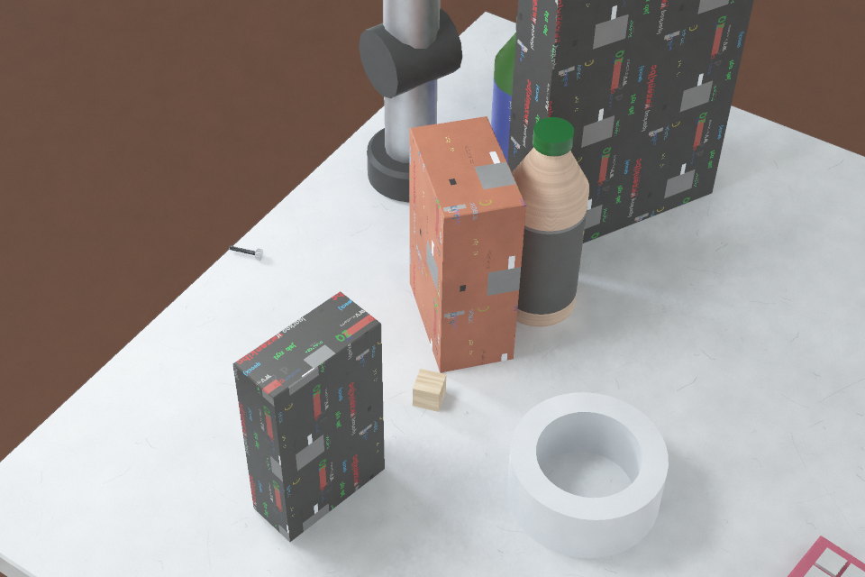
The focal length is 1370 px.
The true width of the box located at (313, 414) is 10.3cm.
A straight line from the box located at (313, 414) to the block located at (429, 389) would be 16.4cm long.
